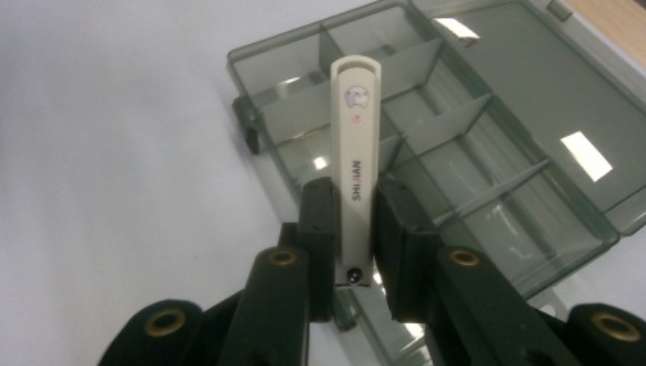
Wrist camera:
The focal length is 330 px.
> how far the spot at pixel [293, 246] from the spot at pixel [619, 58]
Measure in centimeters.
I'd say 30.8 centimeters.
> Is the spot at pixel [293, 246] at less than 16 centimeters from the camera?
Yes
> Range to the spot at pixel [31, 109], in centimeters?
I'd say 22.8 centimeters.
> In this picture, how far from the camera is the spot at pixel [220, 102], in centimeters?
It's roughly 23.5 centimeters from the lens.
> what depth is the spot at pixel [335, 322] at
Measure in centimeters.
Its depth is about 16.8 centimeters.
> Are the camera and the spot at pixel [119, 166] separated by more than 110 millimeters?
Yes
